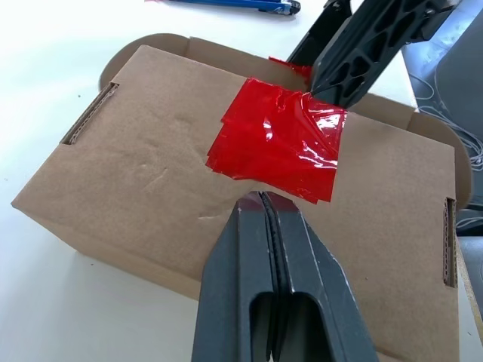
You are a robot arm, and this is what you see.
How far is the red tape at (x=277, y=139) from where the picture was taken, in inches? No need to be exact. 5 in.
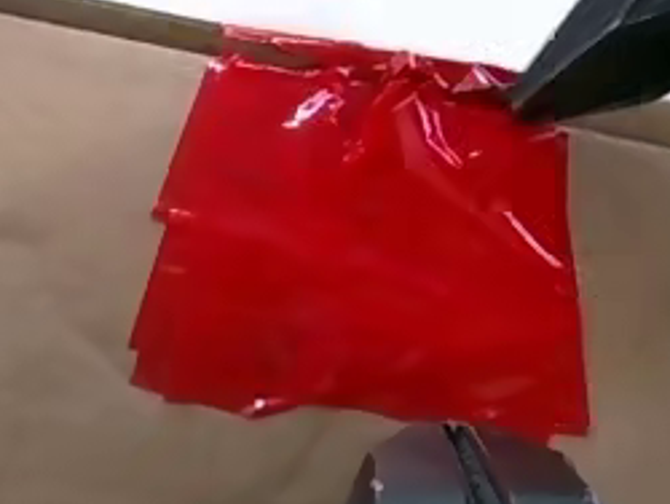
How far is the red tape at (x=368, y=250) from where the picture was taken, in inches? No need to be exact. 5 in.
